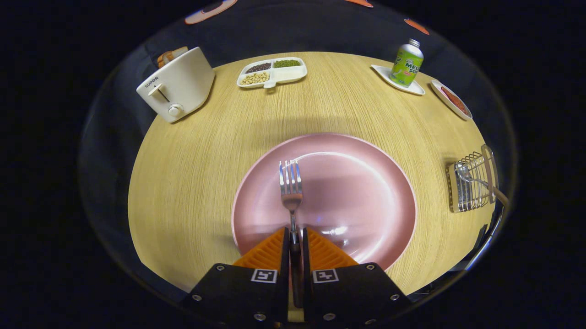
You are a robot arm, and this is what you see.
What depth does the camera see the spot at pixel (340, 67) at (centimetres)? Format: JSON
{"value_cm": 28.7}
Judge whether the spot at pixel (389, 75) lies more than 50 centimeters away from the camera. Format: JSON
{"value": false}
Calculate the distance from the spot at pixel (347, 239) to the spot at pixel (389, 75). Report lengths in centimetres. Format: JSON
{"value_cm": 44.8}
